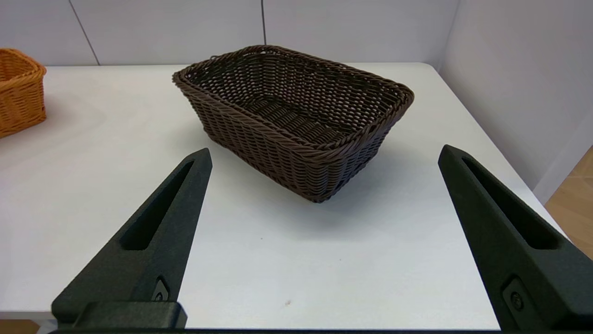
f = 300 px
Prompt: What's the depth of the surface at x=552, y=280 in this frame?
Response: 2.6 in.

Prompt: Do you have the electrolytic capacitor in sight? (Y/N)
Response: N.

Prompt: If I'm looking through this camera, how far away is the dark brown basket near x=296, y=106?
Response: 20.8 in.

Prompt: Tell me the distance from the viewpoint to the surface at x=264, y=218.
Response: 14.5 in.

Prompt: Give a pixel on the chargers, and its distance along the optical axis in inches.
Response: I can't spot any chargers.

